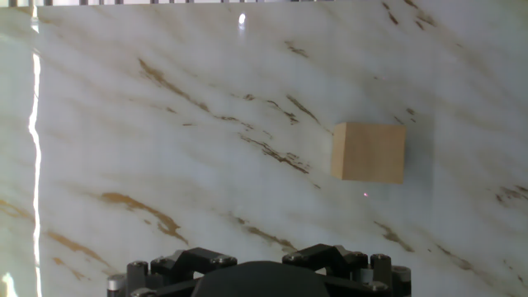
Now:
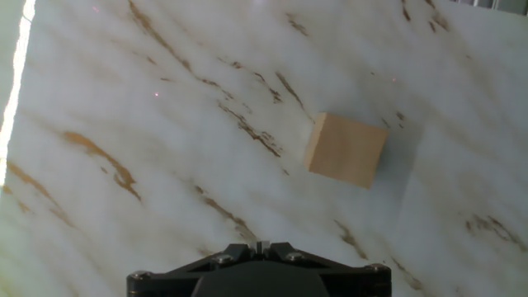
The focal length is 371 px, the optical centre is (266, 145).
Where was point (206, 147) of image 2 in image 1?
[238, 179]
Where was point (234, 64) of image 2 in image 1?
[247, 97]
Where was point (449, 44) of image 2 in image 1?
[438, 37]
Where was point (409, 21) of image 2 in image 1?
[397, 24]
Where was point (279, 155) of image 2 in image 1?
[307, 172]
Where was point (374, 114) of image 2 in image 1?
[386, 114]
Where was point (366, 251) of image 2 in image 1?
[411, 244]
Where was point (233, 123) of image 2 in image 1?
[258, 151]
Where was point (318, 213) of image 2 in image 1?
[355, 218]
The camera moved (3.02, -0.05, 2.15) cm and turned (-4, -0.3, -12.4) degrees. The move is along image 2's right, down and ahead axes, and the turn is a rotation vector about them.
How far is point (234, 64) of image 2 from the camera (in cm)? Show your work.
Same point in image 1: (247, 97)
Lens distortion: small
Without the rotation = (247, 97) rotated by (4, 0.3, 12.4) degrees = (262, 68)
Shift in x = 262 - 234 = 28 px
Pixels from centre = 262 - 266 = -4 px
Depth = (focal length * move right - pixels from centre * move ahead) / shift = (371 * 3.02 - (-4) * 2.15) / 28 = (1120.42 - (-8.6)) / 28 = 1129.02 / 28 = 40.3 cm
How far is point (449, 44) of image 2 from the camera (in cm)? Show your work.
Same point in image 1: (438, 37)
Lens distortion: small
Without the rotation = (438, 37) rotated by (4, 0.3, 12.4) degrees = (466, 49)
Shift in x = 466 - 449 = 17 px
Pixels from centre = 466 - 266 = 200 px
Depth = (focal length * move right - pixels from centre * move ahead) / shift = (371 * 3.02 - 200 * 2.15) / 17 = (1120.42 - 430) / 17 = 690.42 / 17 = 40.6 cm
